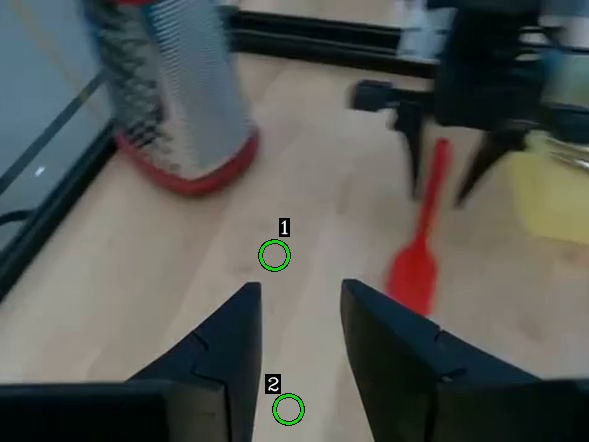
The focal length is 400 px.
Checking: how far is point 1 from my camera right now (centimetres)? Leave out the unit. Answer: 36.4
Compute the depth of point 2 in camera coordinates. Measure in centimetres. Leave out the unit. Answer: 28.9
